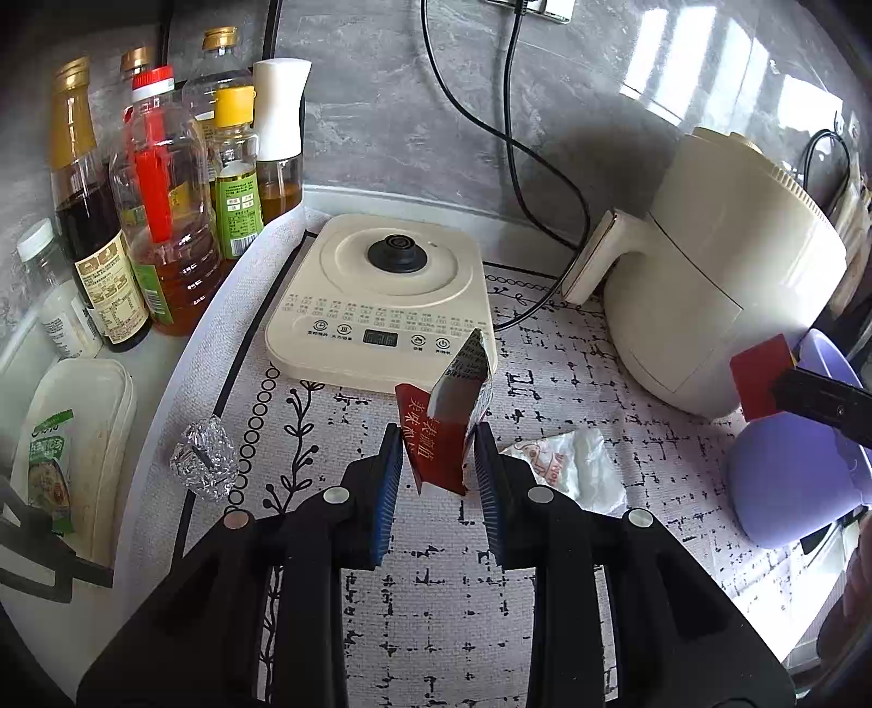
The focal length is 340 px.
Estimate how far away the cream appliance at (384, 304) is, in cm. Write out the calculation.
Physical size ≈ 16.7 cm
Opposite edges: (286, 290), (491, 321)
Size in the image = √((491 - 286)² + (321 - 290)²) = 207 px
Depth = focal length × physical size / size in the image = 340 × 16.7 / 207 = 27.4 cm
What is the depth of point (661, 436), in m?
0.256
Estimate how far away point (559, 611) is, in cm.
4.3
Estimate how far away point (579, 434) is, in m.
0.234
